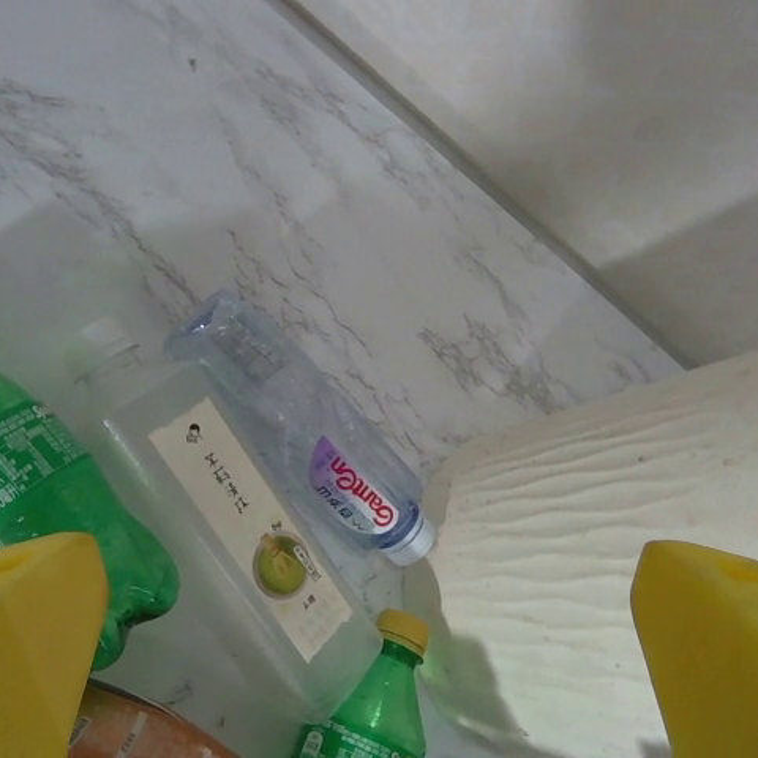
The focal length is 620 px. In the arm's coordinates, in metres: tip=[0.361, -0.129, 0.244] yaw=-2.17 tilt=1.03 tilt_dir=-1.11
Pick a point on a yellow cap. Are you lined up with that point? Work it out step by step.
Yellow cap: at (405, 630)
Spot straight below the gripper: (37, 575)
Offset right in the picture ~ 0.175 m
Offset up in the picture ~ -0.024 m
Picture right, in the arm's axes = (cos(yaw), sin(yaw)) = (cos(-2.17), sin(-2.17)) = (-0.564, -0.826)
Picture up, in the arm's axes = (-sin(yaw), cos(yaw)) = (0.826, -0.564)
Move = offset right * picture right + offset up * picture up = 0.175 * (-0.564, -0.826) + (-0.024) * (0.826, -0.564) = (-0.119, -0.131) m
Goal = tip + move = (0.361, -0.129) + (-0.119, -0.131) = (0.242, -0.260) m
Length of the move = sqrt((-0.119)**2 + (-0.131)**2) = 0.177 m
Lined up (within 0.02 m)? 0.177 >= 0.02, so no
